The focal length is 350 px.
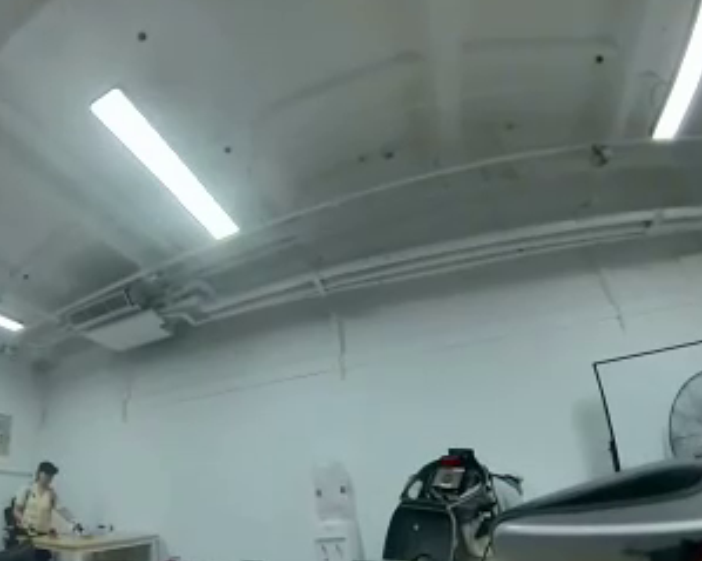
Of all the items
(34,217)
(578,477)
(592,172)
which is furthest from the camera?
(592,172)

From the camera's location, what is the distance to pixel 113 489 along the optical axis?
110.04 inches

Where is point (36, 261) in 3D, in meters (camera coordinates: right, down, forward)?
(-3.085, -0.395, 2.880)

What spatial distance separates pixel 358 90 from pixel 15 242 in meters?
3.26

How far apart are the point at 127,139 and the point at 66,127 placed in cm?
110.1

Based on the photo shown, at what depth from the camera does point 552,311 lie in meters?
2.95

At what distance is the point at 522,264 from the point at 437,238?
31.76 inches

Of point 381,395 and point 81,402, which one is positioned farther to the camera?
point 81,402

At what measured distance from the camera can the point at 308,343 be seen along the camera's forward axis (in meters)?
3.23

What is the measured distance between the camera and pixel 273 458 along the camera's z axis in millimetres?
2686

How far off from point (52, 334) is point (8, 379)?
96.8 centimetres

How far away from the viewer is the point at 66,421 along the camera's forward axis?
11.153 feet

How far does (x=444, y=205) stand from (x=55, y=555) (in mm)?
5345

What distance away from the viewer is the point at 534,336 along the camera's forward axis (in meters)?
2.86

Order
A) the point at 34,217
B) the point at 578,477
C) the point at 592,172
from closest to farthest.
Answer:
the point at 578,477
the point at 34,217
the point at 592,172

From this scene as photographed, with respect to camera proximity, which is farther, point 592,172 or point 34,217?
point 592,172

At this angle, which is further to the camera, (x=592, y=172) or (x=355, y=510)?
(x=592, y=172)

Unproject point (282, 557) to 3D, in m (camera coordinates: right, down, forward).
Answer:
(-0.510, 2.157, 2.196)

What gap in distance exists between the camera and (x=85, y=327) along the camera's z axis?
3.04 meters

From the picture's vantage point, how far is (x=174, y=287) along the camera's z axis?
3.27m

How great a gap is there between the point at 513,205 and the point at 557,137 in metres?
0.76

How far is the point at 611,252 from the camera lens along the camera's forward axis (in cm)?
314.6

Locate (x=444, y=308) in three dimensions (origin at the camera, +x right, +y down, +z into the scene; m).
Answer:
(0.828, 0.228, 3.155)
